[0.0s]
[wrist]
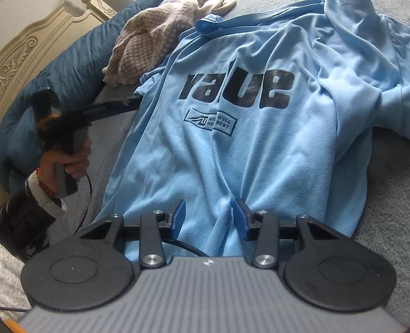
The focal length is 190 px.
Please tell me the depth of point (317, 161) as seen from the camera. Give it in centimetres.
approx. 10.8 cm
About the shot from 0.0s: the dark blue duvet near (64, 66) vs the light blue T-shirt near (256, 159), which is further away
the dark blue duvet
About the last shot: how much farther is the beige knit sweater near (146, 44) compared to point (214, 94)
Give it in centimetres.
approx. 17.9 cm
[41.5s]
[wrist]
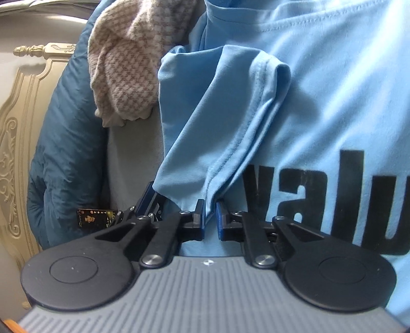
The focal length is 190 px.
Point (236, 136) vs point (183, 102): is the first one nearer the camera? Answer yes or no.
yes
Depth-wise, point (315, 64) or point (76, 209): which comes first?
point (315, 64)
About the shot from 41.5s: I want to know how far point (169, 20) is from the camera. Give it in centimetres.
approx. 18.1 cm
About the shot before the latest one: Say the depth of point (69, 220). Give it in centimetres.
approx. 38.2 cm
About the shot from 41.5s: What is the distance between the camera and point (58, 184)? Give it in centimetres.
approx. 53.1 cm
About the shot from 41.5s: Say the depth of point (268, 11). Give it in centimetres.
approx. 11.3 cm
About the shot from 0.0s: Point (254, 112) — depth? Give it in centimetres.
approx. 17.1 cm
